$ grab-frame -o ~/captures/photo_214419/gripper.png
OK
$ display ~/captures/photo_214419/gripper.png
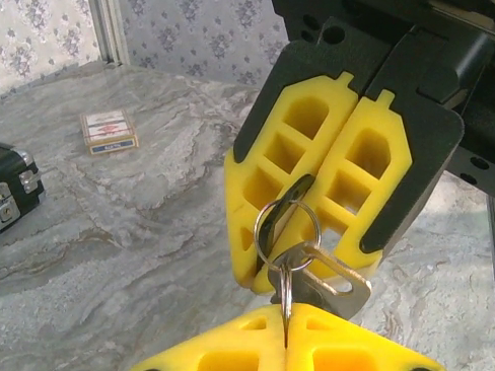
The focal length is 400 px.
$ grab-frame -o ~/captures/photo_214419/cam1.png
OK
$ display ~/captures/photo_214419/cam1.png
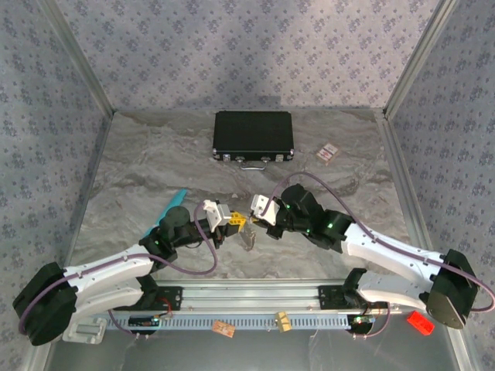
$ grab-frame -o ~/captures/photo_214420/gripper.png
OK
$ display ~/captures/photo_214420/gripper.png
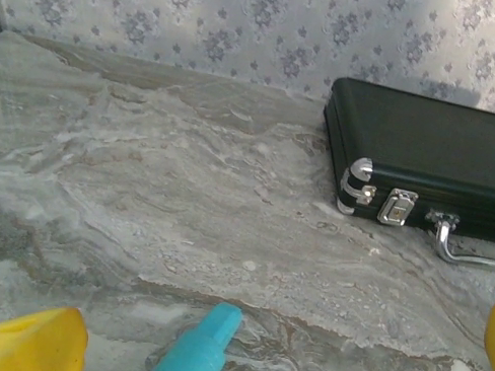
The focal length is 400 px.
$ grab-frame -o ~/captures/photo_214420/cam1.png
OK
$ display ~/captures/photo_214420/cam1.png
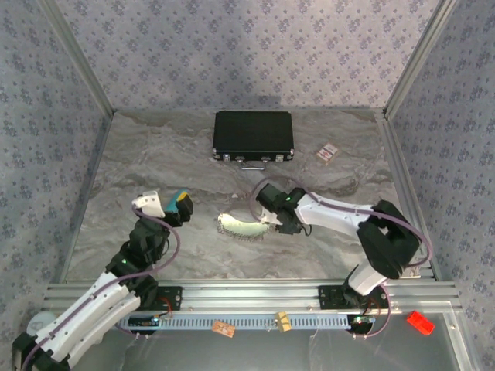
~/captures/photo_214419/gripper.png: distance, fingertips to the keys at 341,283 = 2 cm
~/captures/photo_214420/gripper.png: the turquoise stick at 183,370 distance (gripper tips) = 15 cm
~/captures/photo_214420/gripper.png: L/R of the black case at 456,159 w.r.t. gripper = Right
